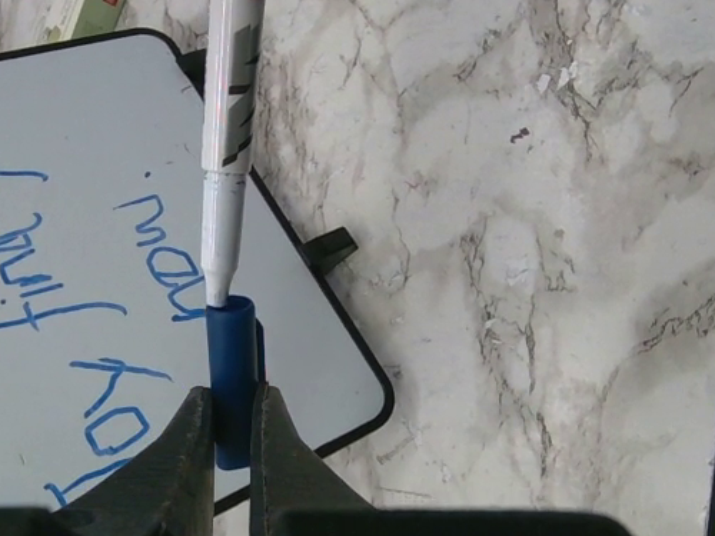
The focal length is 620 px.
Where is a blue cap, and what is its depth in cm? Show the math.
Pixel: (232, 365)
Edge pixels: (211, 384), (258, 380)
Span in the image = √((258 − 211)² + (384 − 380)²) = 47 px
Physical span ≈ 1.0 cm
Depth = focal length × physical span / span in the image = 620 × 1.0 / 47 = 13.2 cm
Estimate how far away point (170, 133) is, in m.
0.372
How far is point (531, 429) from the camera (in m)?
0.302
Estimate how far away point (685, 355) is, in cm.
26.4
